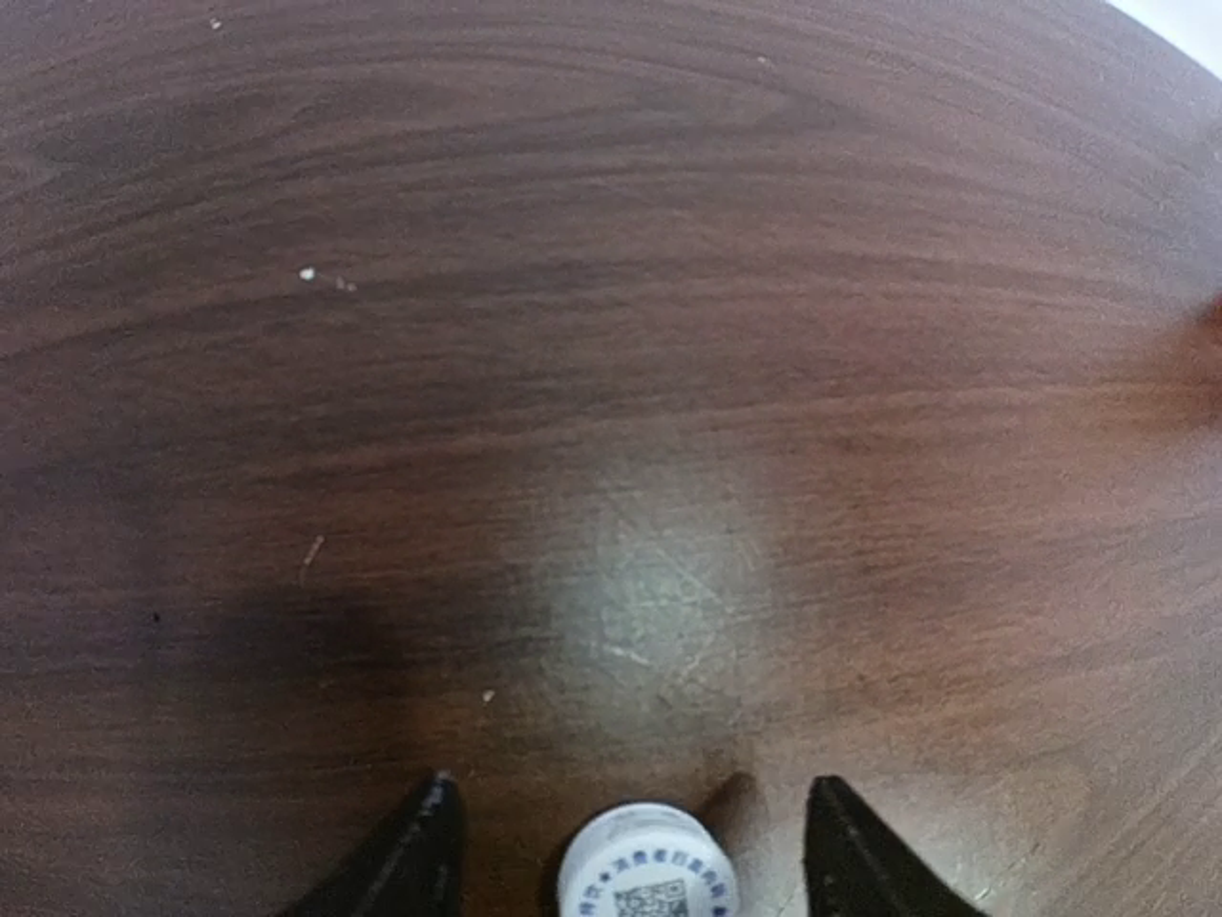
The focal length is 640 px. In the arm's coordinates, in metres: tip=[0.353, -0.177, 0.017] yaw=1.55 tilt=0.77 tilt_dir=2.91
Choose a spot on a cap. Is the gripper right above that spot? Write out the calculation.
Cap: pixel (650, 875)
Where the gripper would land: (626, 803)
Offset right in the image ≈ 0.003 m
Offset up in the image ≈ -0.011 m
Image right, in the arm's axes = (cos(yaw), sin(yaw)) = (cos(1.55), sin(1.55)) = (0.021, 1.000)
Image up, in the arm's axes = (-sin(yaw), cos(yaw)) = (-1.000, 0.021)
Move = offset right * image right + offset up * image up = 0.003 * (0.021, 1.000) + (-0.011) * (-1.000, 0.021) = (0.011, 0.003) m
Goal = tip + move = (0.353, -0.177) + (0.011, 0.003) = (0.364, -0.174) m
Length of the move = sqrt(0.011^2 + 0.003^2) = 0.011 m
Lined up (within 0.02 m)? 0.011 < 0.02, so yes
